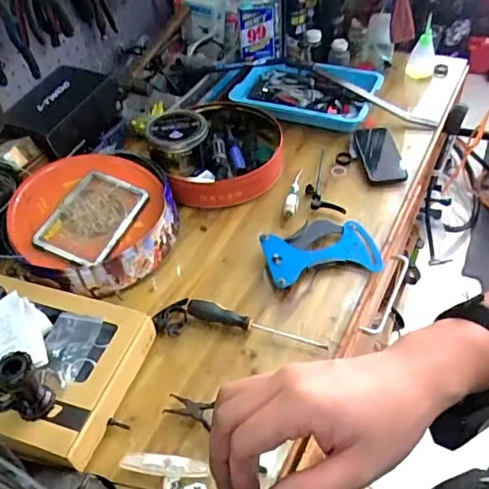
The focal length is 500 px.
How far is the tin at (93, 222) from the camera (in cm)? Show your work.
Opposite edges: (5, 224), (179, 224)
Physical size ≈ 30.4 cm
Size in the image = 179 − 5 = 174 px
Depth = focal length × physical size ÷ size in the image = 500 × 30.4 ÷ 174 = 87.4 cm
